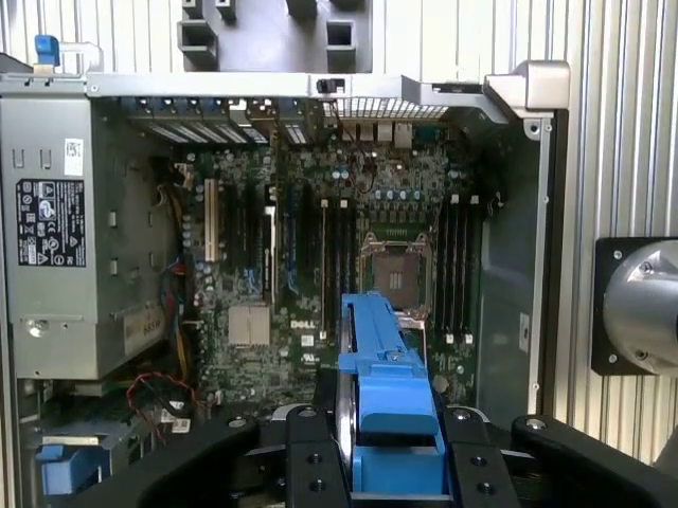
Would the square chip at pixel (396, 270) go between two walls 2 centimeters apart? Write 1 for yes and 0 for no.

0

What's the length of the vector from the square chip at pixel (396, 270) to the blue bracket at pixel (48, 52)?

The Euclidean distance from the square chip at pixel (396, 270) to the blue bracket at pixel (48, 52) measures 35.3 centimeters.

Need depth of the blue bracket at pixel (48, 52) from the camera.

Relative to the camera, the blue bracket at pixel (48, 52) sits at a depth of 29.8 centimeters.

